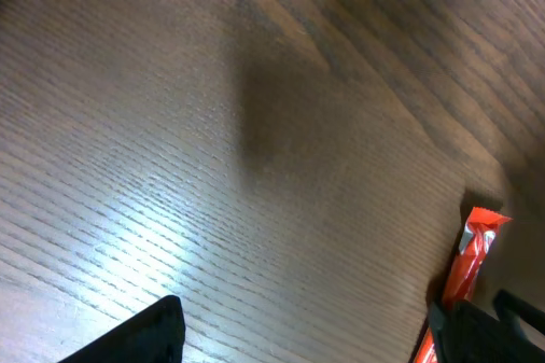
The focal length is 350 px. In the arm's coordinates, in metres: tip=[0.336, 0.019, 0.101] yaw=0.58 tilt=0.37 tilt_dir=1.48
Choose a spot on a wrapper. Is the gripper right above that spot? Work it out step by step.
Wrapper: pixel (484, 221)
Going straight down, the gripper lands at: (269, 218)
Gap right in the image ~ 0.135 m
Gap up in the image ~ -0.005 m
Image right, in the arm's axes = (cos(yaw), sin(yaw)) = (cos(0.58), sin(0.58)) = (0.836, 0.548)
Image up, in the arm's axes = (-sin(yaw), cos(yaw)) = (-0.548, 0.836)
Move = gap right * image right + gap up * image up = 0.135 * (0.836, 0.548) + (-0.005) * (-0.548, 0.836) = (0.116, 0.070) m
Goal = tip + move = (0.336, 0.019) + (0.116, 0.070) = (0.452, 0.089) m
Distance to move = sqrt(0.116**2 + 0.070**2) = 0.135 m
Lined up (within 0.02 m)? 0.135 >= 0.02, so no
